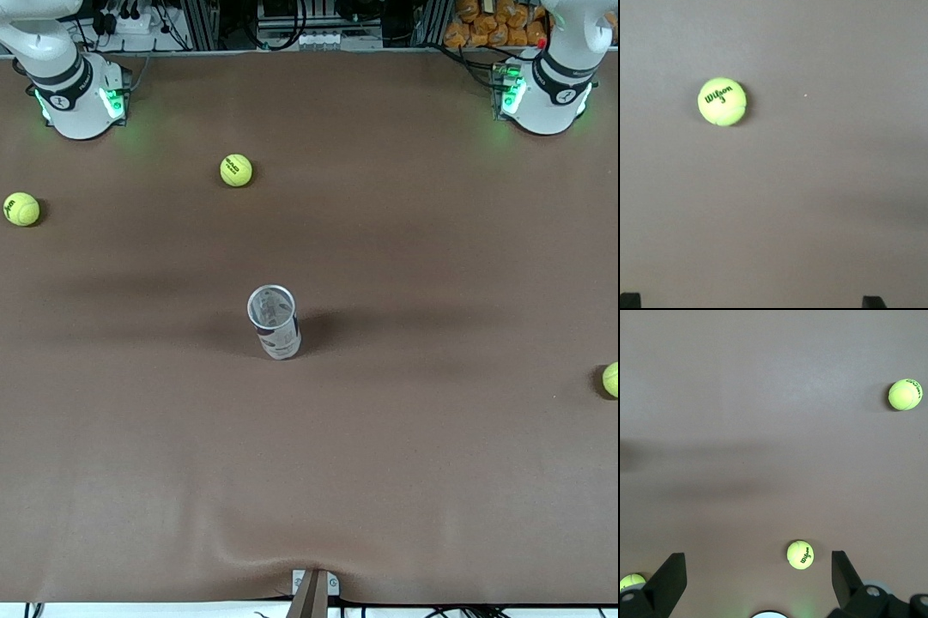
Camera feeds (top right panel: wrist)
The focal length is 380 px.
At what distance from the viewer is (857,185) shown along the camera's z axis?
591 mm

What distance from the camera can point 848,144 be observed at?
0.581 m

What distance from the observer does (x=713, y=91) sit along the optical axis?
1.741ft

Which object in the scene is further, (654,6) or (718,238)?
(718,238)

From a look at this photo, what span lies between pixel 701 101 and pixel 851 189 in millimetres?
267

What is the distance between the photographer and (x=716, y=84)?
53.4cm

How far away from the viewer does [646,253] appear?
24.86 inches

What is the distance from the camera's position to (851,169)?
23.11 inches

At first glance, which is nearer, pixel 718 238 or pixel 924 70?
pixel 924 70

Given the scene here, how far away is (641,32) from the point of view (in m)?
0.573

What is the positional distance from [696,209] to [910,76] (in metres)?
0.393

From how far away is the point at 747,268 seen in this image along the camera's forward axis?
624 millimetres

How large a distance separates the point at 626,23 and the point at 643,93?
104mm

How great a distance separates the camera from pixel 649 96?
587 mm

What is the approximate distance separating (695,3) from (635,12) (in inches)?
3.61

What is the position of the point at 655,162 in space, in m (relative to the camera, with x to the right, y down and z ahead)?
(-0.192, 0.015, 0.604)

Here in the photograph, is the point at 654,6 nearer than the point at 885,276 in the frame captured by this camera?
Yes

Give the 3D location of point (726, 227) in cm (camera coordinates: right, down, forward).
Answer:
(-7.8, 12.2, 61.5)

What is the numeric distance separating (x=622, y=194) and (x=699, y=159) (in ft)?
0.477

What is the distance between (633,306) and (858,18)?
515 millimetres

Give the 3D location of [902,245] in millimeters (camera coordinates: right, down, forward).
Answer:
(210, 150, 603)
